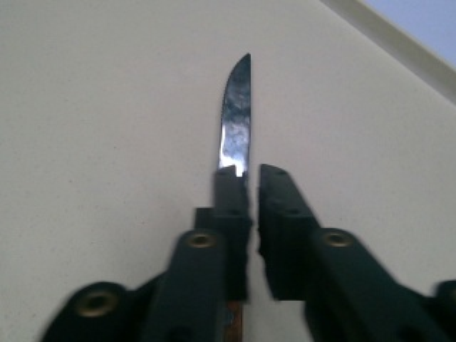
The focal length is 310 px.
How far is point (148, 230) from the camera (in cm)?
12.9
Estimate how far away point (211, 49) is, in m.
0.19
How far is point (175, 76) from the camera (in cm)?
17.5
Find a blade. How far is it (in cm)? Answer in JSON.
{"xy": [234, 156], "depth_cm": 14.2}
